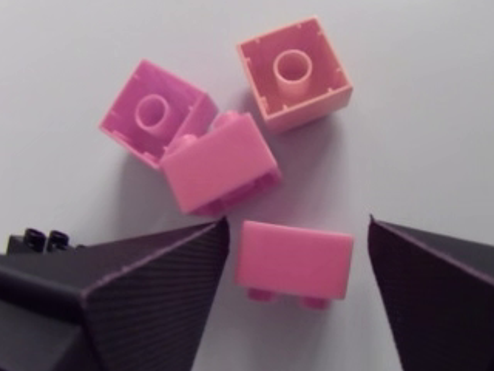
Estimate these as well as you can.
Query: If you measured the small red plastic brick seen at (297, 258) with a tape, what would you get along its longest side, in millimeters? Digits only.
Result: 32
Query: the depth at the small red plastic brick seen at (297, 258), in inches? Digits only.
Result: 3.6
